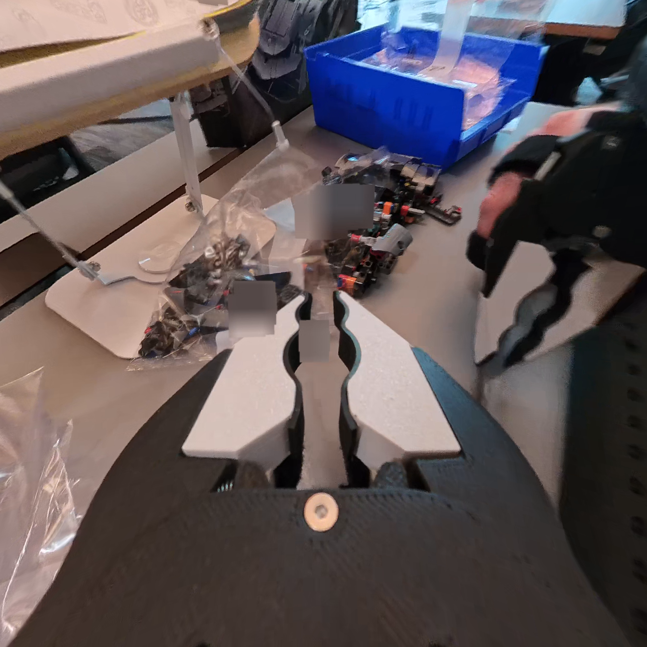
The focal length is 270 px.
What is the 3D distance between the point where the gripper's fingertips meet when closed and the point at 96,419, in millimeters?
218

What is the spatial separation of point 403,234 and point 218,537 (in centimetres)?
26.9

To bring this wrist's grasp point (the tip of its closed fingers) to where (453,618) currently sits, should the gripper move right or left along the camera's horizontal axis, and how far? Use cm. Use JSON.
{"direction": "right", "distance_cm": 1.8}

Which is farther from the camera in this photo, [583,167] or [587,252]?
[587,252]

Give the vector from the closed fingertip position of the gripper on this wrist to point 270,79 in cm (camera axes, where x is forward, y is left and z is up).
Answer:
(30.0, 8.9, 39.0)

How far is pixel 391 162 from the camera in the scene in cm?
33.7

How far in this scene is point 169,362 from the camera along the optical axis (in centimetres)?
24.4

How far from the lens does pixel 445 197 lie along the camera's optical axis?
36.8cm

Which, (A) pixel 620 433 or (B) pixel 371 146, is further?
(B) pixel 371 146

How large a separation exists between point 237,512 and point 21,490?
23.7 centimetres

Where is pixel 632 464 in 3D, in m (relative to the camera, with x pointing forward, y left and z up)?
(0.172, -0.195, -0.089)

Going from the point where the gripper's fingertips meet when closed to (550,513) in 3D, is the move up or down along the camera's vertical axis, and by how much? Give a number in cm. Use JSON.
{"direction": "down", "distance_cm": 5.2}

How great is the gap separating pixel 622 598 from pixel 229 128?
2.080 feet

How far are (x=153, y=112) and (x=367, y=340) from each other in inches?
130.74

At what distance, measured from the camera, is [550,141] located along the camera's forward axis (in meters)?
0.163

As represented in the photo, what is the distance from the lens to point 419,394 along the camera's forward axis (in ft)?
0.253

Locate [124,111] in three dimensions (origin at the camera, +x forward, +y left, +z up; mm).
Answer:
(191, 140, 149)

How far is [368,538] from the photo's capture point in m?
0.046

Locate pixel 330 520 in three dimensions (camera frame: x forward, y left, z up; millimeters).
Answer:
(50, -1, -36)

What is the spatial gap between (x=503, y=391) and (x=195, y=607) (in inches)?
9.70

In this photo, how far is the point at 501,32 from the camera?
403mm

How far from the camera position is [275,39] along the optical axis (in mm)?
426

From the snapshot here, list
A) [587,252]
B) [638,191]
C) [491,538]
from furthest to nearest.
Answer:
[587,252] → [638,191] → [491,538]

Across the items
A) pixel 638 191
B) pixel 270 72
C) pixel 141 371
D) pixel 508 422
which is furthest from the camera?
pixel 270 72

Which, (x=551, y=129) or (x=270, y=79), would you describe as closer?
(x=551, y=129)

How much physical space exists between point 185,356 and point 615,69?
7.329ft

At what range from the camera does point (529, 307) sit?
0.858ft
